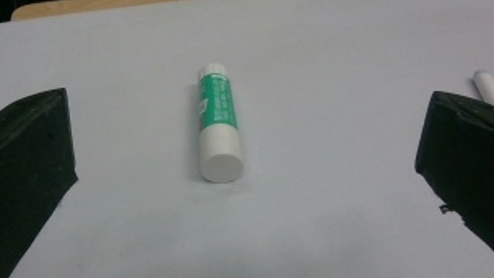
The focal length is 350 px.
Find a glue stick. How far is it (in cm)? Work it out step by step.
Pixel: (221, 166)
Endpoints: (201, 123), (237, 123)
Size in the image = 237 - 201 = 36 px
Actual size ≈ 2.3 cm
Depth = focal length * actual size / size in the image = 350 * 2.3 / 36 = 22.4 cm
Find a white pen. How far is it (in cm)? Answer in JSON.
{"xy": [488, 86], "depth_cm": 27.5}
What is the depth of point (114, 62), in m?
0.323
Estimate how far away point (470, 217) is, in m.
0.075
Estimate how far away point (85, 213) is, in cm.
19.8
